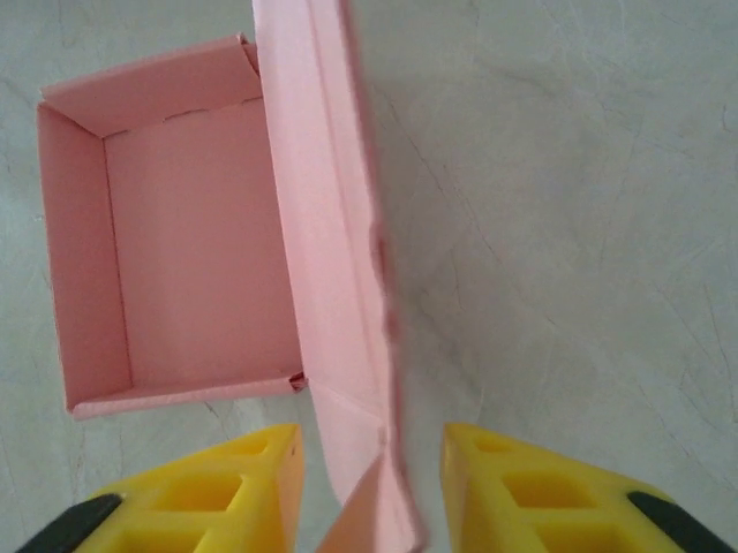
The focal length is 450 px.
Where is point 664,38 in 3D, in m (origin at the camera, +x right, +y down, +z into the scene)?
(0.128, -0.102, 0.191)

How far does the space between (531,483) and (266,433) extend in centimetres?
4.7

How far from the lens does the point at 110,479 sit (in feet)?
0.825

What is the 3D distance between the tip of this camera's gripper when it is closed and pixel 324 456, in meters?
0.139

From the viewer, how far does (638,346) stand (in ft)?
0.621

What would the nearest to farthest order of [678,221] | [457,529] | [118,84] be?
[457,529] < [678,221] < [118,84]

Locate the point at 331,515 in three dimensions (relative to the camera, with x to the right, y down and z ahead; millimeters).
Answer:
(-16, 116, 219)

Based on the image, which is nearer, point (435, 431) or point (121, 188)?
point (435, 431)

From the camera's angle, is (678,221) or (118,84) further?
(118,84)

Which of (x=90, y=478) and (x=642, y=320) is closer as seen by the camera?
(x=642, y=320)

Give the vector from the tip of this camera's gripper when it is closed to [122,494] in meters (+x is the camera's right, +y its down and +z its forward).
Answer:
(-0.037, -0.003, -0.027)

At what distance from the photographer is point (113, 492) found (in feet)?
0.219

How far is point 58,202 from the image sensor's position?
224mm

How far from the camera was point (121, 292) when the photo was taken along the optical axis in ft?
0.825

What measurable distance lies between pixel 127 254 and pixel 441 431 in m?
0.193

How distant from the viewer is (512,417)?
20.1 centimetres

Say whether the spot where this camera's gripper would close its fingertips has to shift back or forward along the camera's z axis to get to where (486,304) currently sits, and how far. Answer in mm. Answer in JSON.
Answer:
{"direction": "forward", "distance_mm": 112}

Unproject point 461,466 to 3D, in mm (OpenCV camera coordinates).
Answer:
(16, 31, 75)

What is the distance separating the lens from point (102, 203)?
9.82 inches

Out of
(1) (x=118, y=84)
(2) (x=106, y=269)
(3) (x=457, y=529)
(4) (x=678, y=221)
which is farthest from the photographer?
(2) (x=106, y=269)

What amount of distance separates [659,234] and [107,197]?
278 mm

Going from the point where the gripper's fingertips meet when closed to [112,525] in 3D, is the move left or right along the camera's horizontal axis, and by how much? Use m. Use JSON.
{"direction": "left", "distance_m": 0.034}

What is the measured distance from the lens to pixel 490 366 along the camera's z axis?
204 mm

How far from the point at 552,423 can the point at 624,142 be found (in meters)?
0.125

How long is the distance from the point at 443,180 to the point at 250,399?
0.145 meters

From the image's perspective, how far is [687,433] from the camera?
0.184 metres

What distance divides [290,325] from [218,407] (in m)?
0.059
